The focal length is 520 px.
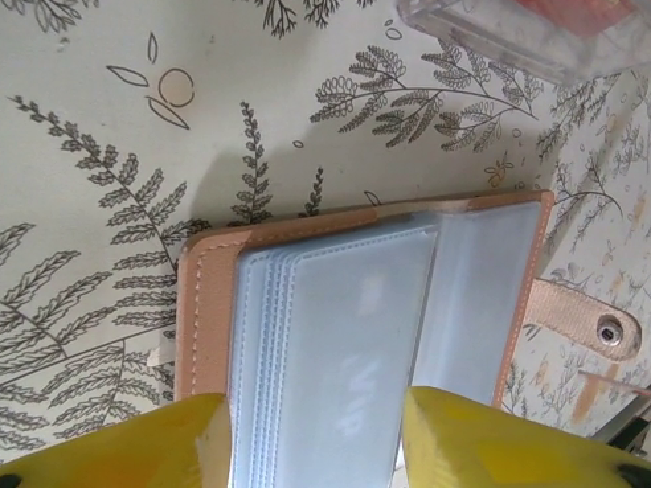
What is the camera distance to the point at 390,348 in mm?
155

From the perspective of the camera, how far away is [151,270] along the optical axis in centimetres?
10.6

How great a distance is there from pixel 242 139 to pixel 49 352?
0.189 feet

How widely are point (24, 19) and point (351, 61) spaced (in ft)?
0.236

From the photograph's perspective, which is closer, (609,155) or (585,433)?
(609,155)

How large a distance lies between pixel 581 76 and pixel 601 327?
100mm

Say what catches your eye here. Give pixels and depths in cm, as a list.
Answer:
- stacked sleeves (330, 345): 13.4 cm

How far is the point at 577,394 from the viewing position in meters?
0.349

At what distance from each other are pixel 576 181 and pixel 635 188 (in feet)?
0.278

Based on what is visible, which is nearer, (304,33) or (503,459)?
(503,459)

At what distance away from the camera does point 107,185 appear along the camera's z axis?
94 mm

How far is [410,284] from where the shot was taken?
0.496 ft

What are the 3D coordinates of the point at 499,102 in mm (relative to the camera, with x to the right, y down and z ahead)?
(58, -48, 173)

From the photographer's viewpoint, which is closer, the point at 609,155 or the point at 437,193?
the point at 437,193

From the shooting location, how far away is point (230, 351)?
0.119 meters

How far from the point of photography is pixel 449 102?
0.155 m

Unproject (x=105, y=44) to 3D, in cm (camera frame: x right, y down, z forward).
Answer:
(-3.8, -3.4, 8.6)

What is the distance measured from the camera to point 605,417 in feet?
1.388
